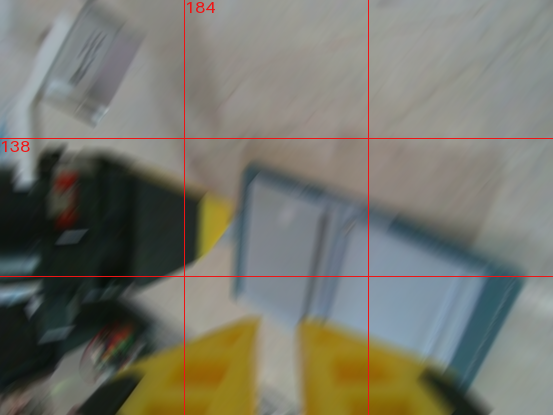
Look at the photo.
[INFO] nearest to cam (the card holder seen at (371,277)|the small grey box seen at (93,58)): The small grey box
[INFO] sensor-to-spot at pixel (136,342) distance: 15 inches
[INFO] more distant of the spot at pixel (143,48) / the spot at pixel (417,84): The spot at pixel (143,48)
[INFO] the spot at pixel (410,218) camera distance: 7 inches
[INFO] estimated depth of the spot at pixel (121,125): 12 inches
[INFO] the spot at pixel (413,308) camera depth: 6 inches
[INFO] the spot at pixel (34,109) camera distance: 5 inches
